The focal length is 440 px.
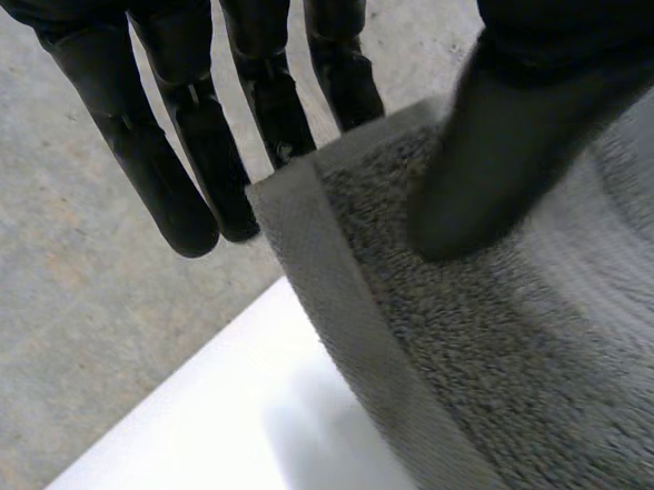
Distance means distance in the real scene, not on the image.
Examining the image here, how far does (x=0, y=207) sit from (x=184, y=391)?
243 millimetres

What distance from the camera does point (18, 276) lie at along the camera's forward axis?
404mm

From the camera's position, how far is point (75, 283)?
422 mm

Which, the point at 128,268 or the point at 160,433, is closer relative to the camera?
the point at 160,433

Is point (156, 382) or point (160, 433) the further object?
point (156, 382)

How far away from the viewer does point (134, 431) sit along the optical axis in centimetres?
37.8

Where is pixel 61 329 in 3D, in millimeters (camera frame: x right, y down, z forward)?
(-260, 83, 419)

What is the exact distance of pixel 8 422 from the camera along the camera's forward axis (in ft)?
1.330

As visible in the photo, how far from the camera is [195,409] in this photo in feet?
1.078

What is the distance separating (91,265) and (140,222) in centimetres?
6.3

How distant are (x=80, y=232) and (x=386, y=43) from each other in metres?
0.408

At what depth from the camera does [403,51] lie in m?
0.544

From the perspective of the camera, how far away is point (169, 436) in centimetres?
31.9

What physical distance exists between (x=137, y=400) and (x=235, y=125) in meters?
0.309

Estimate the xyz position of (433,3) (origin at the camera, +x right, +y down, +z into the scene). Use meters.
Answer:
(0.135, -0.307, 0.558)

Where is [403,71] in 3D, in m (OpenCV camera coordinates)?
(0.094, -0.216, 0.545)

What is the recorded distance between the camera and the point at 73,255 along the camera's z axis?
42.0 centimetres

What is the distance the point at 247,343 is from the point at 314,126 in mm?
266

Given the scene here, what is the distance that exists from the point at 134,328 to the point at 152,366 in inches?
1.77

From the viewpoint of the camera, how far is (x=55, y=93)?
0.409 m
